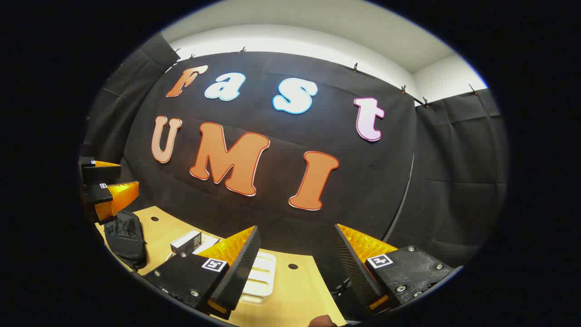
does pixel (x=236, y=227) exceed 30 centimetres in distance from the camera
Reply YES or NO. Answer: YES
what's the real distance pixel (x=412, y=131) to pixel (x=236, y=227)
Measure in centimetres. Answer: The segment joining pixel (x=412, y=131) and pixel (x=236, y=227) has a length of 121.1 centimetres.
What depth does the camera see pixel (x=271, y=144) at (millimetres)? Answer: Seen from the camera, pixel (x=271, y=144) lies at a depth of 634 millimetres.
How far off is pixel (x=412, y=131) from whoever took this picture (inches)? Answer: Along the camera's viewing axis, pixel (x=412, y=131) is 25.3 inches out.
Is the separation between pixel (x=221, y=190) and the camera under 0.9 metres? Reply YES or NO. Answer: YES
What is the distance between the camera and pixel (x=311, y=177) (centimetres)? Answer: The range from the camera to pixel (x=311, y=177) is 65.0 centimetres.
